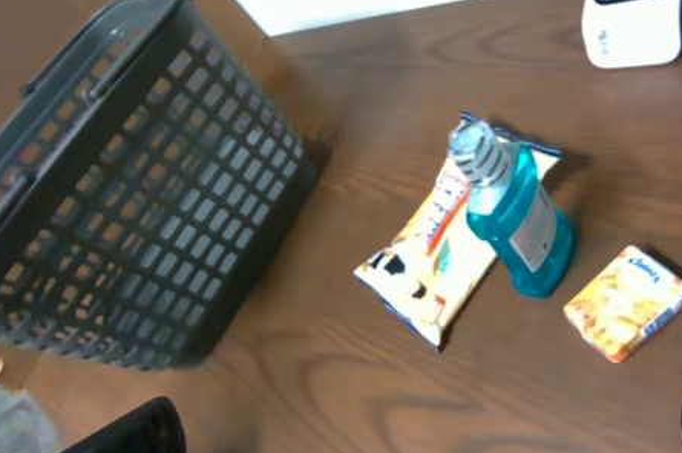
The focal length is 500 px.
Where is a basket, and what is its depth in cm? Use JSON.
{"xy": [112, 216], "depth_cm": 47.8}
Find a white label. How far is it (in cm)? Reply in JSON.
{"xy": [532, 239], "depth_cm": 37.3}
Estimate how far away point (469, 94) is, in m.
0.608
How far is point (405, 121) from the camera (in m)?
0.644
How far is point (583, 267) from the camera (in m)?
0.419
